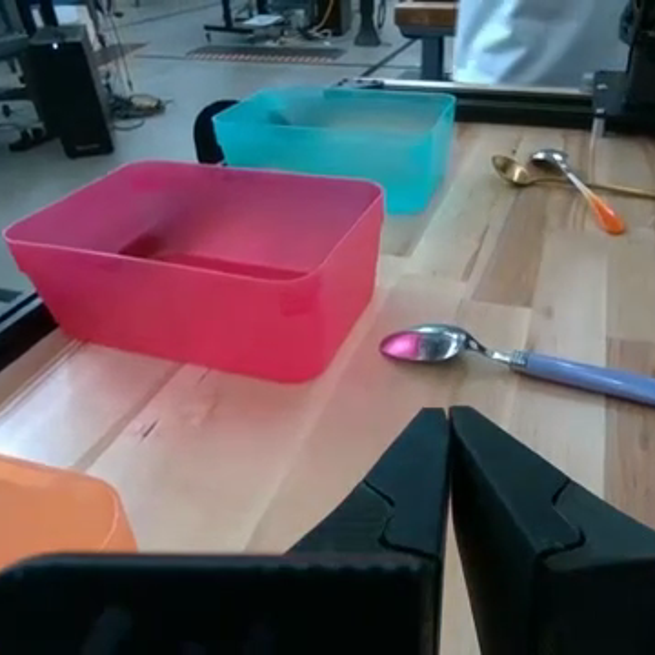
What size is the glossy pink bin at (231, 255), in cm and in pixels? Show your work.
True size ≈ 19.3 cm
Opposite edges: (11, 250), (373, 286)
Size in pixels = √((373 - 11)² + (286 - 250)²) = 364 px
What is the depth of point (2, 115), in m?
3.626
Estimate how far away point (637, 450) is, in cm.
26.8
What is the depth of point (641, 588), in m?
0.042
